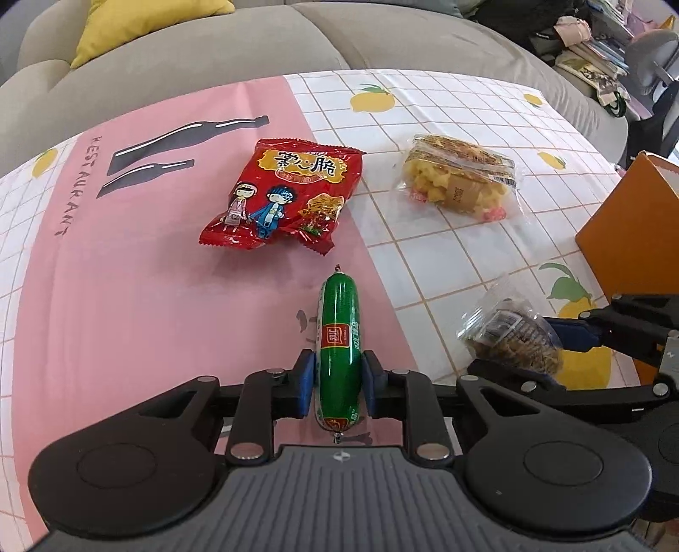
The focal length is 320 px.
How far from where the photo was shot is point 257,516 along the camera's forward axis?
1.66 inches

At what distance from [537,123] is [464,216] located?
291 mm

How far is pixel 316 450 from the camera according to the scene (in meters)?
0.062

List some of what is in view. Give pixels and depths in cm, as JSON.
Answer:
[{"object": "sofa", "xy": [212, 55], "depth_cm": 37.9}, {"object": "green sausage", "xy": [340, 336], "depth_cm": 14.4}, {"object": "table", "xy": [106, 297], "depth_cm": 17.2}, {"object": "red chip bag", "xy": [289, 195], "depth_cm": 19.3}, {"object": "yellow cracker pack", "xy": [461, 178], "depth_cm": 20.5}]

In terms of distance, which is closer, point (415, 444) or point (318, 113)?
point (415, 444)

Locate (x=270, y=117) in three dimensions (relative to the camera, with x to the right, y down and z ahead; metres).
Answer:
(-0.071, -0.167, 0.283)

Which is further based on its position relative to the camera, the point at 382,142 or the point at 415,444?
the point at 382,142

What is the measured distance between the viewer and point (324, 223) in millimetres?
181

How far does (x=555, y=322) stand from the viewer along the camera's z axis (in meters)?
0.148

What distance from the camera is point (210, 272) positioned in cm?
18.9

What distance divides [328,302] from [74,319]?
0.180 m

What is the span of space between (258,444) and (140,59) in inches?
25.92

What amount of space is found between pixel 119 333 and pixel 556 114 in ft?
2.132

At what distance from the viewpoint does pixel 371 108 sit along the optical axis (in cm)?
30.7

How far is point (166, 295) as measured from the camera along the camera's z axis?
17.8 centimetres

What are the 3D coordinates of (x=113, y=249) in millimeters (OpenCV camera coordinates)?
(-170, -25, 191)

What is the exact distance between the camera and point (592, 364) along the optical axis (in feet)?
0.571
